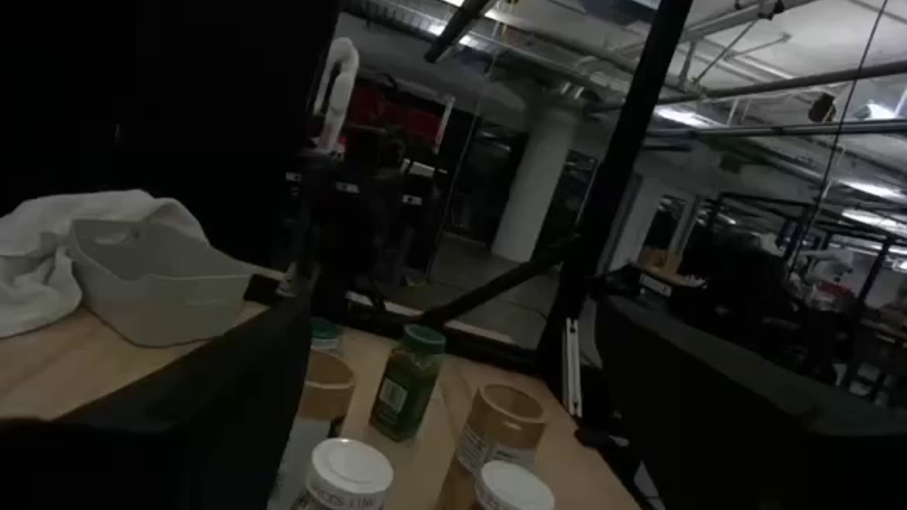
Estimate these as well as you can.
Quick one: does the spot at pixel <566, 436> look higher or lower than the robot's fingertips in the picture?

The spot at pixel <566, 436> is lower in the picture.

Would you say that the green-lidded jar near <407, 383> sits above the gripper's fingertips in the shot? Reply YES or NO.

NO.

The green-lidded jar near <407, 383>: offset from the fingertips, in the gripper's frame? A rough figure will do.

The gripper should go 2 cm left, 25 cm down and 32 cm forward.

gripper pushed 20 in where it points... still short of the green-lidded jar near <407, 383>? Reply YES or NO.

NO

